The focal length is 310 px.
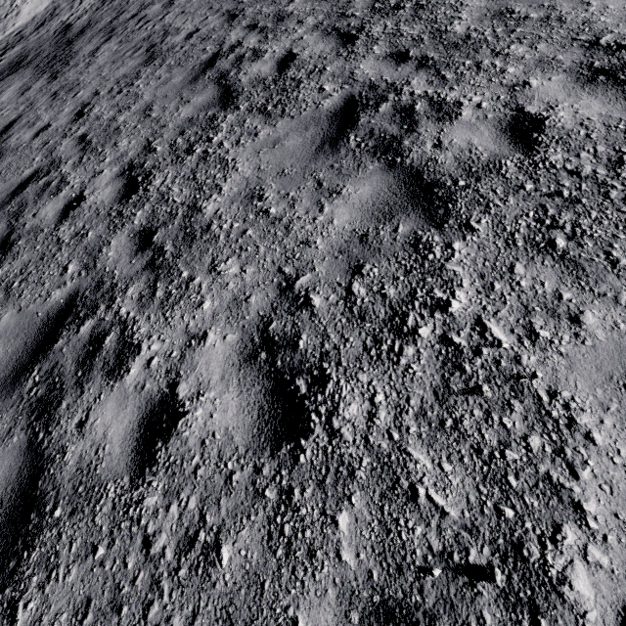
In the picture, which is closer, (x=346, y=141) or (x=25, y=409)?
(x=25, y=409)

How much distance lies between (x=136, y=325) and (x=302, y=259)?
5.63ft

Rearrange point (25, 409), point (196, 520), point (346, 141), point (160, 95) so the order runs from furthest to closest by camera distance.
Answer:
point (160, 95)
point (346, 141)
point (25, 409)
point (196, 520)

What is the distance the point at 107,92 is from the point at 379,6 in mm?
5996

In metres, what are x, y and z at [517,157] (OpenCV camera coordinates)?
(1.82, -1.37, 2.77)

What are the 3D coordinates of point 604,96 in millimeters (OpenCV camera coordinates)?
(2676, -1986, 2869)

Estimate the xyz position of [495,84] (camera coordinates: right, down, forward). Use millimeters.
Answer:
(1972, -2468, 3383)

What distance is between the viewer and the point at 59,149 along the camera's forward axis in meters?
6.03

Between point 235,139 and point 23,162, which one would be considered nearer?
point 235,139

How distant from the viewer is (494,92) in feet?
10.9

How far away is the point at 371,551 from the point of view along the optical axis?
5.44 ft

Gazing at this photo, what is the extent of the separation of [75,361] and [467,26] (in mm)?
6169

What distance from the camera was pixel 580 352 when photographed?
73.7 inches

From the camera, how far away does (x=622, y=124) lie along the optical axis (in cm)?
265

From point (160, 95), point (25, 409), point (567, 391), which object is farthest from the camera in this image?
point (160, 95)

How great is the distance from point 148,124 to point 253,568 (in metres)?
6.49

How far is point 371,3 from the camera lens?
5.45m

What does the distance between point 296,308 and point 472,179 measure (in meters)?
1.95

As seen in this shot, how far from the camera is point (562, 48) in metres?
3.39

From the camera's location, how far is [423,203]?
2795mm

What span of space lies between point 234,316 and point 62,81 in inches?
420

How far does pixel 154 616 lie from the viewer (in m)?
1.77

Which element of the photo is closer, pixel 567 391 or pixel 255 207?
pixel 567 391
